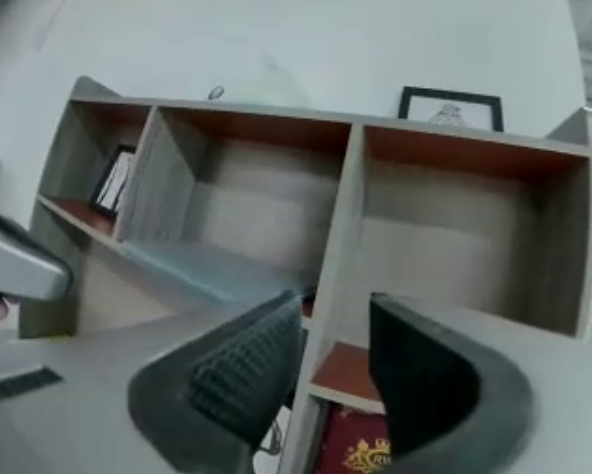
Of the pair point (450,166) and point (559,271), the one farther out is point (450,166).
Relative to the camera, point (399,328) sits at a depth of 0.093m.
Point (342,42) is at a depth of 0.412m.
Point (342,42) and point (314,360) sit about 0.480m from each other.
